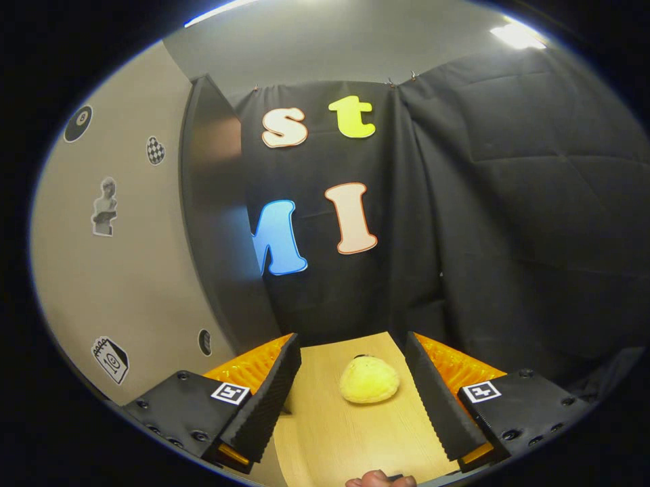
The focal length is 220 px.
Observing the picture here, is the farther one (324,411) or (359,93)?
(359,93)

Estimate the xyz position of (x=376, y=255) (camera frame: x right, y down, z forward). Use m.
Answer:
(0.211, 0.056, 0.874)

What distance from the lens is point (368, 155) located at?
843mm

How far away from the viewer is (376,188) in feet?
2.796

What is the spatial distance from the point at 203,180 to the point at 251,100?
782 millimetres

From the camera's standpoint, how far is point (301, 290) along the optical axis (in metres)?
0.851

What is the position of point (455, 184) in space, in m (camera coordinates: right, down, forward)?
(0.475, -0.253, 0.668)

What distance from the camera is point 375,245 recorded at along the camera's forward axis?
0.870 meters

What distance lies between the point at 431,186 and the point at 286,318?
860 mm

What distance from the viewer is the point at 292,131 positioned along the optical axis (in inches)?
31.28

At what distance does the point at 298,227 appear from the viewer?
82.8 cm

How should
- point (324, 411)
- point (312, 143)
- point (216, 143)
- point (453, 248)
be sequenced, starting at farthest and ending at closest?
point (312, 143), point (453, 248), point (324, 411), point (216, 143)

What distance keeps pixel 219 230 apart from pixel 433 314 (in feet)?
2.861

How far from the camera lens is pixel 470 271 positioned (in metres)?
0.642

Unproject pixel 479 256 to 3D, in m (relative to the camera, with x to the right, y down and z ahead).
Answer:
(0.532, 0.047, 0.608)

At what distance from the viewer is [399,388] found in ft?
1.476

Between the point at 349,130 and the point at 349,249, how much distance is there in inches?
23.37

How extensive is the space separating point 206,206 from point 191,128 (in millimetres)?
160

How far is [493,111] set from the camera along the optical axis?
1.412 feet

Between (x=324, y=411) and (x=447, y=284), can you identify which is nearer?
(x=324, y=411)

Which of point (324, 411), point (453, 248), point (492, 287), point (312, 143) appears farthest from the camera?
point (312, 143)

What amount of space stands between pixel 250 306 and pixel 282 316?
43.4cm

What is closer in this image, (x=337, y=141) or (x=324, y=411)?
(x=324, y=411)
